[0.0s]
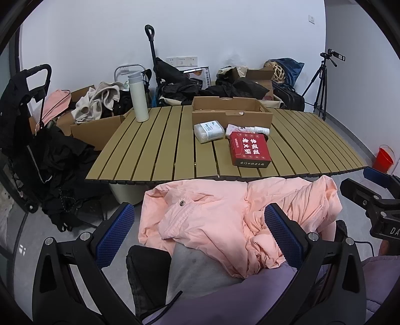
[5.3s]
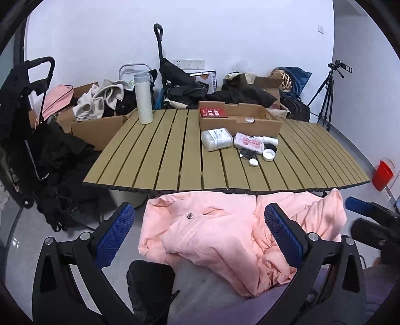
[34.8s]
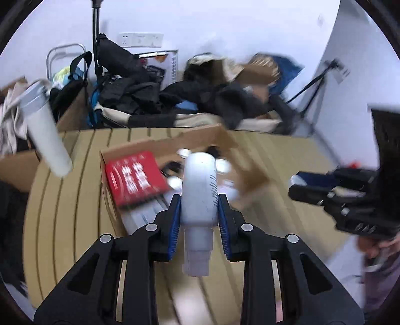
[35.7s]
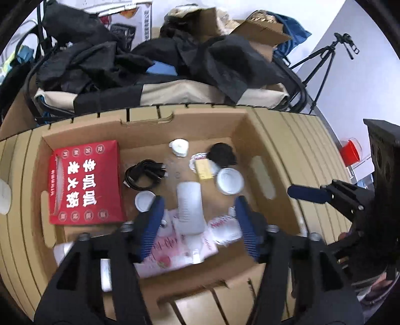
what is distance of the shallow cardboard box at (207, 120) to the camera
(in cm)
22.3 cm.
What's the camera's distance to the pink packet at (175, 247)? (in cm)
15.8 cm.
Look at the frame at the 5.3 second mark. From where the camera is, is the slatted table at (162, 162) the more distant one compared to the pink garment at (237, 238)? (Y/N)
Y.
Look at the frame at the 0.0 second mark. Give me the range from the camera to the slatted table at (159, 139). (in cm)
52.4 cm.
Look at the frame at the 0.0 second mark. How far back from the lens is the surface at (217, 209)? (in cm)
27.4 cm.
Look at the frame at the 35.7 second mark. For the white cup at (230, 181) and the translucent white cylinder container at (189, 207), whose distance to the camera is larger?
The white cup.
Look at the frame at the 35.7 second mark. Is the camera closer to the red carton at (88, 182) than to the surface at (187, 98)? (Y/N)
Y.
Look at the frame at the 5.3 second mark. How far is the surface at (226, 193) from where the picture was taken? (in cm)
35.6 cm.
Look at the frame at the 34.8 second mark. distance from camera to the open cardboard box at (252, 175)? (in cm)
35.1 cm.
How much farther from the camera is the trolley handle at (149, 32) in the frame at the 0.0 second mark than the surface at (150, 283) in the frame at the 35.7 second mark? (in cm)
55.5 cm.
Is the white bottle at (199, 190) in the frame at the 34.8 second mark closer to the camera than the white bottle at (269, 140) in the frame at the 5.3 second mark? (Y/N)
Y.
